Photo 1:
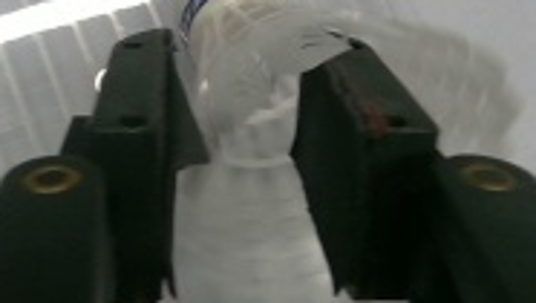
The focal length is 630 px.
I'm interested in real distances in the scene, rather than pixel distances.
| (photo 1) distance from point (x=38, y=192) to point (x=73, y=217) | 7 millimetres. |
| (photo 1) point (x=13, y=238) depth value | 66 millimetres. |
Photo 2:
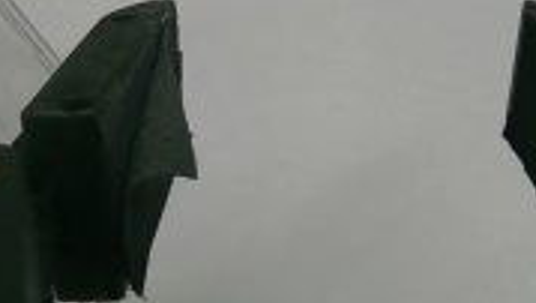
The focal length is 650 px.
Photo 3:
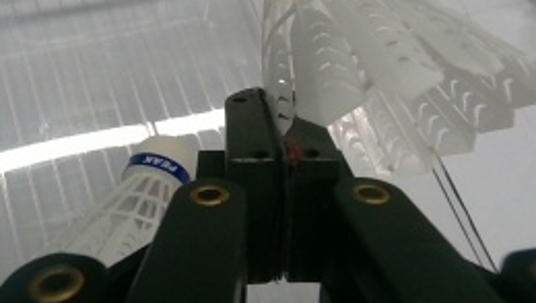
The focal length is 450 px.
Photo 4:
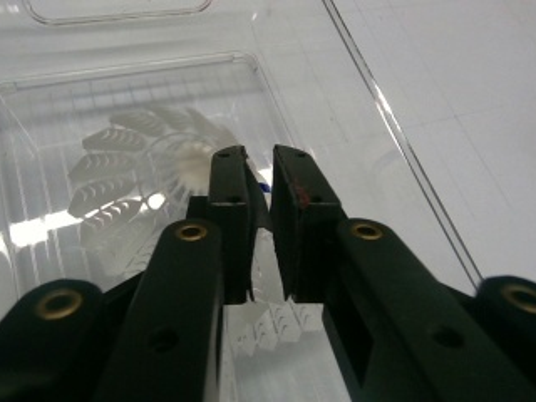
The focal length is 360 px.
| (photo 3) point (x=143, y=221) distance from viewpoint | 142 millimetres. |
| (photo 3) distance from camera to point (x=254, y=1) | 238 millimetres. |
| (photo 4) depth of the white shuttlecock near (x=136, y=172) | 182 millimetres. |
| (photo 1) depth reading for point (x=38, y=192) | 73 millimetres. |
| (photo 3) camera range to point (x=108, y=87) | 201 millimetres. |
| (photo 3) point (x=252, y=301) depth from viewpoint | 185 millimetres. |
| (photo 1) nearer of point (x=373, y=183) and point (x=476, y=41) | Point (x=373, y=183). |
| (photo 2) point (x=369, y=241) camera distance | 197 millimetres. |
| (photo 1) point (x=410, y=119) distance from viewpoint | 88 millimetres. |
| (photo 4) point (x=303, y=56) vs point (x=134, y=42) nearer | Point (x=134, y=42). |
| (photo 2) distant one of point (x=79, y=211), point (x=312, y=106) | Point (x=312, y=106). |
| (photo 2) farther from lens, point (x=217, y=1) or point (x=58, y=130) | Point (x=217, y=1). |
